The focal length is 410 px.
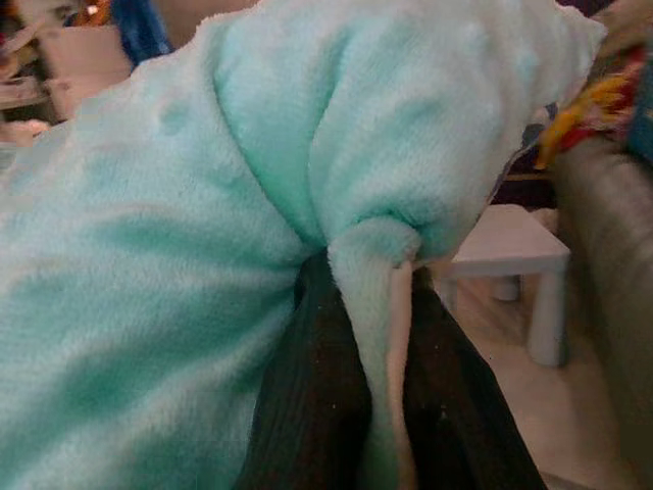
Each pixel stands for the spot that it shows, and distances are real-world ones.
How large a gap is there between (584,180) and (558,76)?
95.0 centimetres

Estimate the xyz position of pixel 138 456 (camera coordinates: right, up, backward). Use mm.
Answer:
(-30, -34, -65)

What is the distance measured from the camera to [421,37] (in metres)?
0.083

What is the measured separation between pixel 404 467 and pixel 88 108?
0.396 ft

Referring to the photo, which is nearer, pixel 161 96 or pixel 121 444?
pixel 121 444

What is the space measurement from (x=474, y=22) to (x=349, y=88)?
35 millimetres

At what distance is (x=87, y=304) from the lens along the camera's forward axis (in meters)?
0.071

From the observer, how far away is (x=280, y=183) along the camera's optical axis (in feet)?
0.304

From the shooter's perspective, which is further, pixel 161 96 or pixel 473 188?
pixel 161 96

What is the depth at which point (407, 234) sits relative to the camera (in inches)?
2.77

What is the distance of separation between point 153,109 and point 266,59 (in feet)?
0.098

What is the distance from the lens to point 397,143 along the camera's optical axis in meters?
0.075

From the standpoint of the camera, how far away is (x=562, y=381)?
87.9 cm

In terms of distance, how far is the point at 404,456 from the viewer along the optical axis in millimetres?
61

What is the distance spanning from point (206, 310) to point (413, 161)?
0.047 m

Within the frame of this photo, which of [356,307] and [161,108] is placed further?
[161,108]

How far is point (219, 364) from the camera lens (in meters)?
0.077

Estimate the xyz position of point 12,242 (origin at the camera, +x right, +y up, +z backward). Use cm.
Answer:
(-6.2, 0.0, -8.1)

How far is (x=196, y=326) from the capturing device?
0.251 feet

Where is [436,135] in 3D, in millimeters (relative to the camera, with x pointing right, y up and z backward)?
(20, 19, -75)
